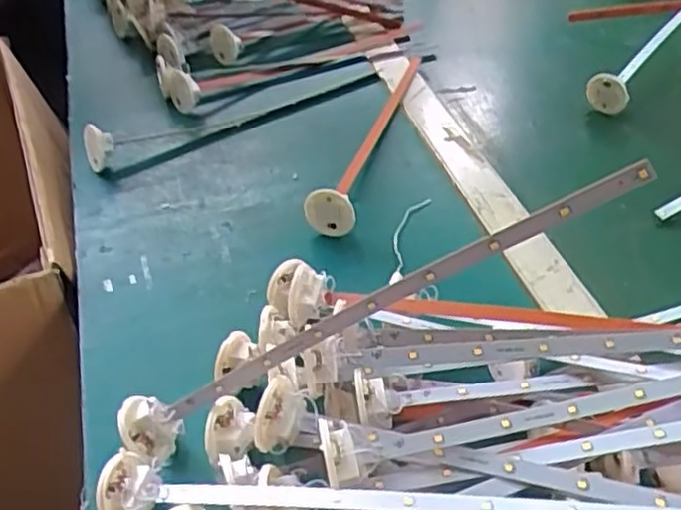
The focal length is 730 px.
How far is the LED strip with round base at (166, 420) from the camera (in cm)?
34.8
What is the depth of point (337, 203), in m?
0.618
